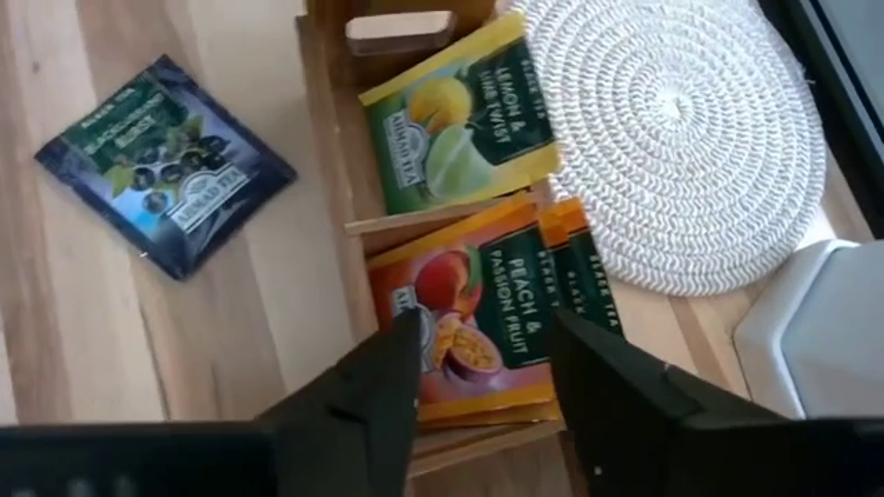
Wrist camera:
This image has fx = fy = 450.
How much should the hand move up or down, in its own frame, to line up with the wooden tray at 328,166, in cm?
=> up by 2.9 cm
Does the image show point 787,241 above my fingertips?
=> yes
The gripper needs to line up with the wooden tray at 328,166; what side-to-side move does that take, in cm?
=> left by 5.2 cm
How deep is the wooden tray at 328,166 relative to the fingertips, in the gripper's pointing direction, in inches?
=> approximately 2.2 in
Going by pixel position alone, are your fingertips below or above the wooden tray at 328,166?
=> below
